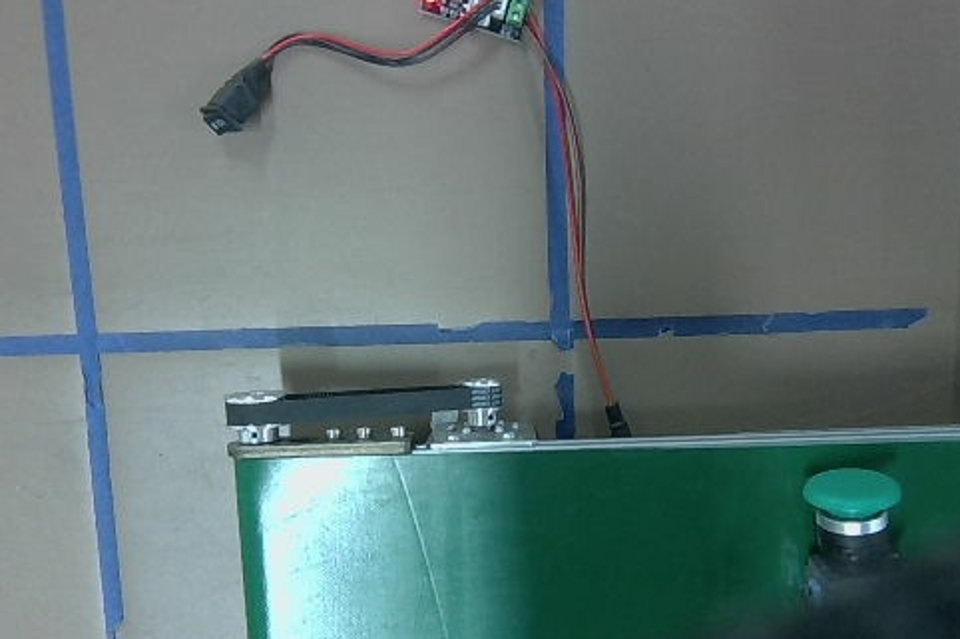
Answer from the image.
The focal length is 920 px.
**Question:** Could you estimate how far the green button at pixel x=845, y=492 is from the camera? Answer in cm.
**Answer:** about 39.2 cm

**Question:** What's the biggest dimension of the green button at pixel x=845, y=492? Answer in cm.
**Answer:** about 4.0 cm

